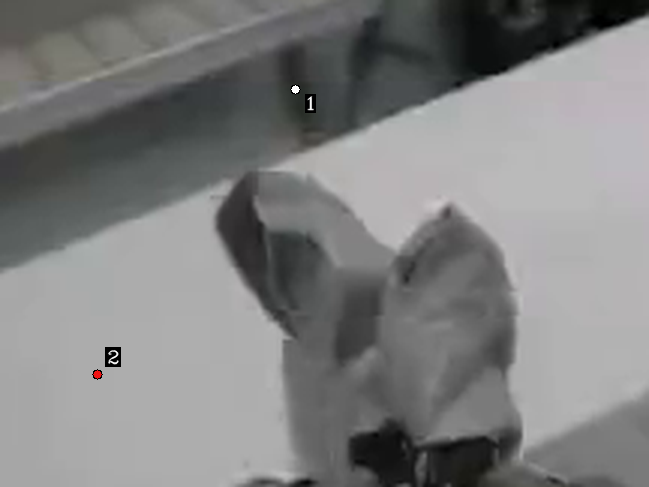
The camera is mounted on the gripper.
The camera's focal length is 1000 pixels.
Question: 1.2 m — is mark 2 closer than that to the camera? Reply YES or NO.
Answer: YES.

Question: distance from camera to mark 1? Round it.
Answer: 1.47 m.

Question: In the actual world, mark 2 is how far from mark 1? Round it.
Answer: 1.00 m.

